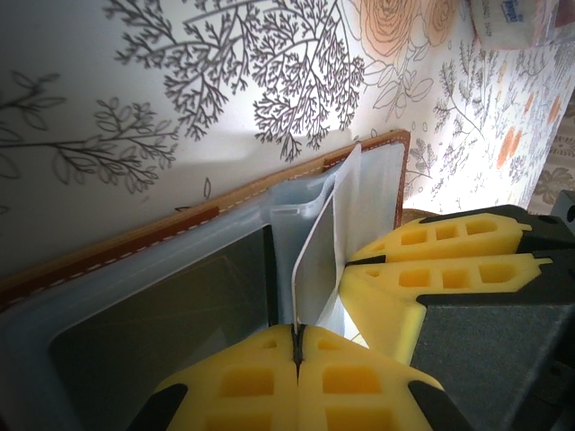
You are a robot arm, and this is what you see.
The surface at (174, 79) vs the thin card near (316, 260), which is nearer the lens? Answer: The surface at (174, 79) is closer.
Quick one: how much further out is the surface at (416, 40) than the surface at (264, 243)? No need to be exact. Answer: The surface at (416, 40) sits 0.04 meters further back.
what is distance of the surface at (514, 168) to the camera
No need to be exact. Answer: It's 0.38 meters away.
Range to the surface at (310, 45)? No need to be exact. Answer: 0.09 meters, roughly.
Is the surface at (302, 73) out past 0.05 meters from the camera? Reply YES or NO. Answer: YES
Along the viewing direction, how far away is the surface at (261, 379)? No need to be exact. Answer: Roughly 0.07 meters from the viewpoint.
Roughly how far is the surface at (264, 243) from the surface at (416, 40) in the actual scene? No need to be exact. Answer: 0.10 meters
